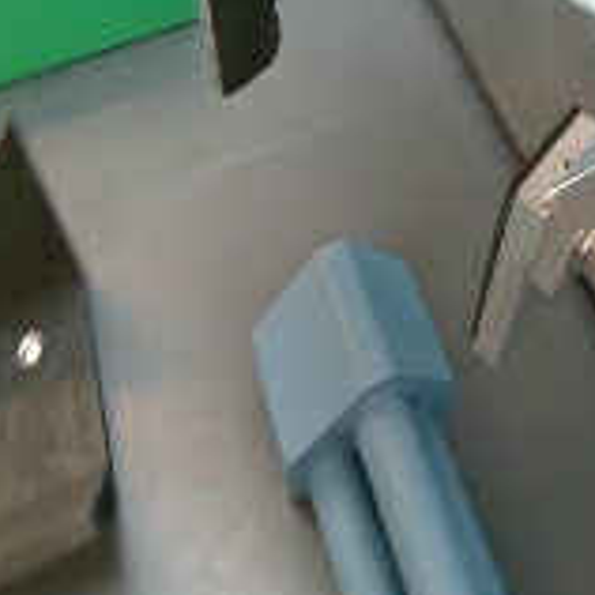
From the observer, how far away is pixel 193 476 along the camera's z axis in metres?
0.23

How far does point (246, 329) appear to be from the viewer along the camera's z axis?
0.26 meters

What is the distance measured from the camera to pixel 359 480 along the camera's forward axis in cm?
19.9

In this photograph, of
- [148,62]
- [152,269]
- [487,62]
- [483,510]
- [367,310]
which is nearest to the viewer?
[367,310]

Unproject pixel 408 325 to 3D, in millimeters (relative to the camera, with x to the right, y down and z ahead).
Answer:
(38, 7, 198)

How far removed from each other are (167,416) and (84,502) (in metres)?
0.05

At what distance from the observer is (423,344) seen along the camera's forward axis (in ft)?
0.65

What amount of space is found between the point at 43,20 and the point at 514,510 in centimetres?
28.7

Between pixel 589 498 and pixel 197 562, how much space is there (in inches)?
5.78

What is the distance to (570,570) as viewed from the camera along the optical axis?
0.20 m

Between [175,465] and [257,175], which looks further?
[257,175]

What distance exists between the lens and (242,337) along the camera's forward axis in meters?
0.25

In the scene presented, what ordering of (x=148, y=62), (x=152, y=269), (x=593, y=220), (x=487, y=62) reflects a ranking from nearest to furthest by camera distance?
(x=593, y=220) < (x=152, y=269) < (x=487, y=62) < (x=148, y=62)

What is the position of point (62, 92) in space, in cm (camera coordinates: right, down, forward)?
(-12.7, -8.3, 32.2)

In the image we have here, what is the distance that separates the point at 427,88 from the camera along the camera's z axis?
0.31 metres

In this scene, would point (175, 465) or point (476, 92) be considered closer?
point (175, 465)

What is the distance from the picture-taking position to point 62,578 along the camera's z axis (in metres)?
0.22

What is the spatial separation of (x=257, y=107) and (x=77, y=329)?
4.94 inches

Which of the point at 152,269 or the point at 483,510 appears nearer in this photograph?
the point at 483,510

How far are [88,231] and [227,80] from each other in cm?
14.9

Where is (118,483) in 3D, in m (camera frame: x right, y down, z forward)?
(-0.068, 0.054, 0.230)

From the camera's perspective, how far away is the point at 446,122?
11.75 inches

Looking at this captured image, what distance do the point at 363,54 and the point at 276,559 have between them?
0.682 ft
